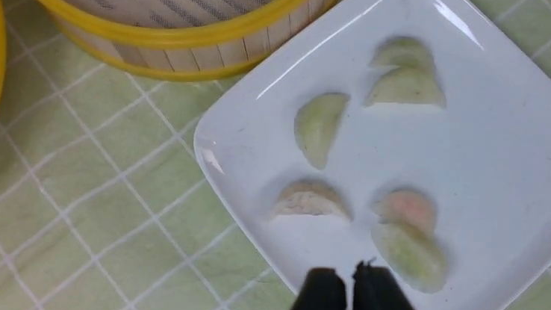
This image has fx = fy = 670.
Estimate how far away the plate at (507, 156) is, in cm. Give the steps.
Physical size ≈ 23.6 cm
Edges: (286, 43), (523, 289)
Apparent size = √((523 - 286)² + (289 - 43)²) = 342 px
Distance = focal length × physical size / apparent size = 670 × 23.6 / 342 = 46.2 cm
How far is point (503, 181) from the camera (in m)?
0.479
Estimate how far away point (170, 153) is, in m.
0.480
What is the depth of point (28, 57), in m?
0.495
